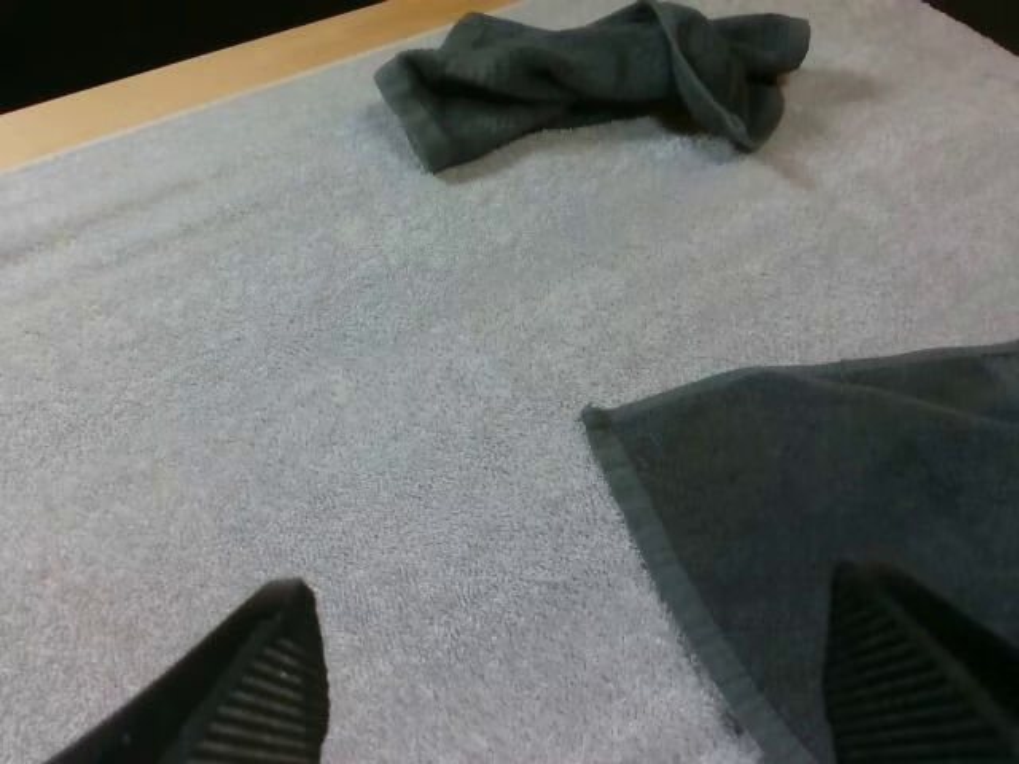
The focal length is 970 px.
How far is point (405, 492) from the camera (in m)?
0.426
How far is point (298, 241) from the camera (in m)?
0.527
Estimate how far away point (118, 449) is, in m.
0.435
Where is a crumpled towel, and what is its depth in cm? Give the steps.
Location: (589, 72)
Endpoints: (382, 97), (797, 69)
Span in the image = √((797 - 382)² + (97 - 69)²) = 416 px
True span ≈ 26.5 cm
Depth = focal length · true span / span in the image = 970 · 26.5 / 416 = 61.8 cm
